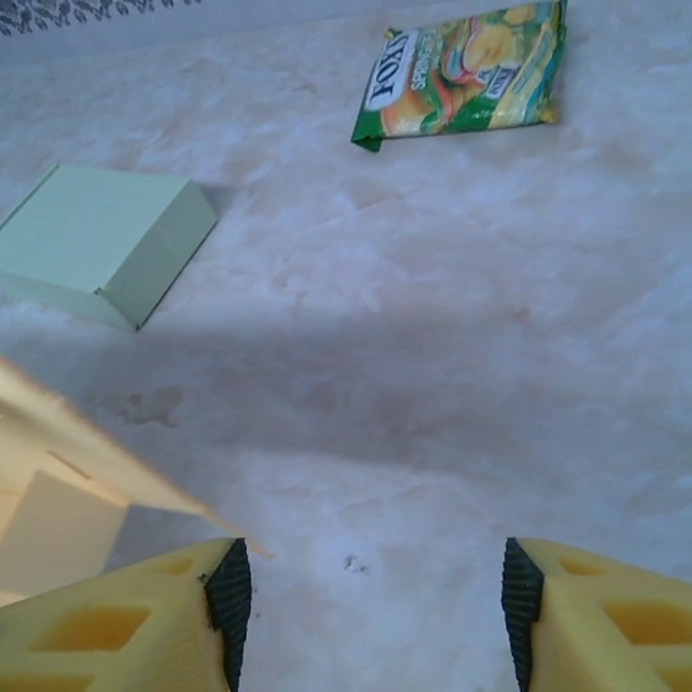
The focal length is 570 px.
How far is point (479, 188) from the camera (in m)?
0.367
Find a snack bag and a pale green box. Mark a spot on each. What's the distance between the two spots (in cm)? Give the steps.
Snack bag: at (477, 72), depth ≈ 38.7 cm
Pale green box: at (100, 241), depth ≈ 37.8 cm
Difference across the image ≈ 28.1 cm
Depth difference = 38.7 - 37.8 = 0.9 cm
Straight-line distance = sqrt(difference across the image^2 + depth difference^2) = sqrt(28.1^2 + 0.9^2) = 28.1 cm
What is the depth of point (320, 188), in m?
0.410
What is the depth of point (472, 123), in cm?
38.4
